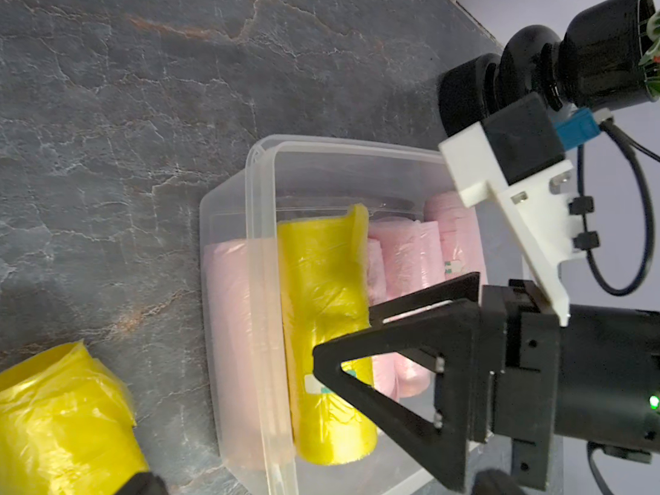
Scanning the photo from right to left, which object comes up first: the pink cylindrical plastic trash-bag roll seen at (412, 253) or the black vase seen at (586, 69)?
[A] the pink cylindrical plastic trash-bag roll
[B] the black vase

B

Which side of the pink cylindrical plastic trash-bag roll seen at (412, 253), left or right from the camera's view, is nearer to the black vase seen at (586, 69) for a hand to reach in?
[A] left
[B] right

B

